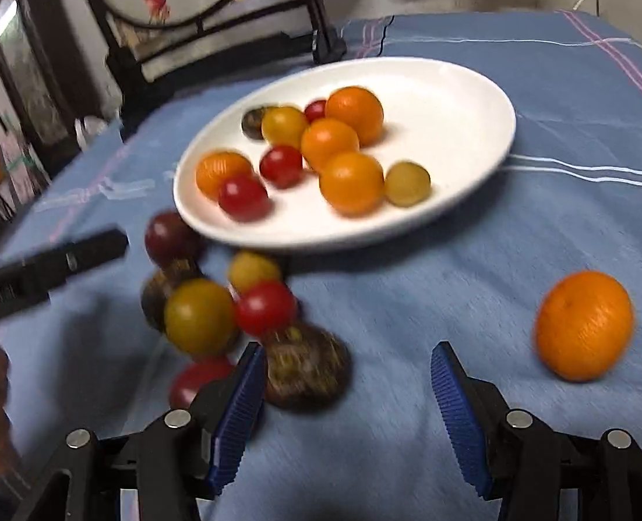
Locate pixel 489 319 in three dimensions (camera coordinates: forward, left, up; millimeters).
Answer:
(150, -77, -27)

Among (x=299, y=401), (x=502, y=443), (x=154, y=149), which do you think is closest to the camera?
(x=502, y=443)

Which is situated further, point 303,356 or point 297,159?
point 297,159

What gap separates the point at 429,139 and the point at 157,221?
20.0 centimetres

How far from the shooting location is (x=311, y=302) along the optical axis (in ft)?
0.607

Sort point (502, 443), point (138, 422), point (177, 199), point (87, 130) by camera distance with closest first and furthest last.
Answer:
point (502, 443) → point (138, 422) → point (177, 199) → point (87, 130)

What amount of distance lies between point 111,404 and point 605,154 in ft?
1.216

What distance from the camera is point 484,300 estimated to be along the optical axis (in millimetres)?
157

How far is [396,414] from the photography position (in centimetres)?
13.5

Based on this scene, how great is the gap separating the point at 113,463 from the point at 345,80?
0.354 meters

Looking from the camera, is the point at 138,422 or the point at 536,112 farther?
the point at 536,112

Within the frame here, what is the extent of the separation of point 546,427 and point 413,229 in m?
0.144

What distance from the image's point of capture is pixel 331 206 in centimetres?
22.4

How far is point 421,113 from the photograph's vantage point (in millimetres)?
271

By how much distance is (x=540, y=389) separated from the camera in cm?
12.0

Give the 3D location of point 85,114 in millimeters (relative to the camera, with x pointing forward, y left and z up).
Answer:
(1262, 1071, 642)

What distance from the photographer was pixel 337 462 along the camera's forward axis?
12.9 cm

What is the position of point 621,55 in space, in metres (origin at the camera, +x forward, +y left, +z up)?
(0.267, -0.364, 0.257)

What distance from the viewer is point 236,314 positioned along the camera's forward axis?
170mm

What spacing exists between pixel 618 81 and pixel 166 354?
468 millimetres

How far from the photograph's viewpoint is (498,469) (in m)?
0.061

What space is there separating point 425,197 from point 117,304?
226mm

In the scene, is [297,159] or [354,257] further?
[297,159]
